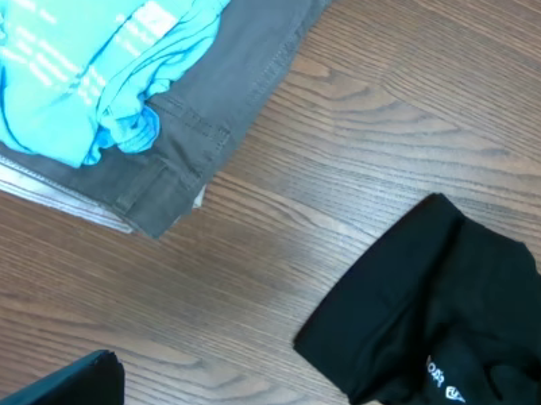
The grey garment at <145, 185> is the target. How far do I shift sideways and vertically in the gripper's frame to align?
Left 13.0 cm / down 3.9 cm
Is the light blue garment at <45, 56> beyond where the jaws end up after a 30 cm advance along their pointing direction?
Nope
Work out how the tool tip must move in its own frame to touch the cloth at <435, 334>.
Right 9.5 cm / down 20.1 cm / forward 24.9 cm
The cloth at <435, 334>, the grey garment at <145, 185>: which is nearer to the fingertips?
The grey garment
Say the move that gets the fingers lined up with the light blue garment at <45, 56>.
Left 18.4 cm / up 4.5 cm
